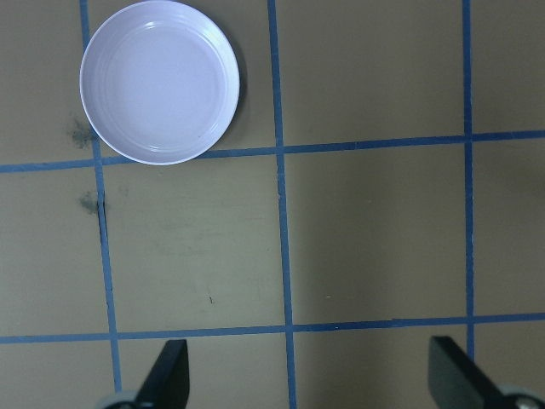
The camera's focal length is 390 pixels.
What's the distance between the surface at (493, 210) and the surface at (244, 190)?

32.5 cm

camera to the surface at (244, 190) distance pls

51.9 cm

Report the point-to-point distance between the surface at (320, 64) and the surface at (312, 374).

41.3 cm

From this vantage point, how far off is the surface at (493, 210)?

51.0 cm

Tell me how far into the scene the surface at (29, 296) sits, measured from the camera.

54.1 cm

How far does the surface at (292, 198) lie from the point of view of this shot?

51.8 cm

Let me know whether the surface at (320, 64) is farther from the camera than 20 cm. Yes or no?

yes

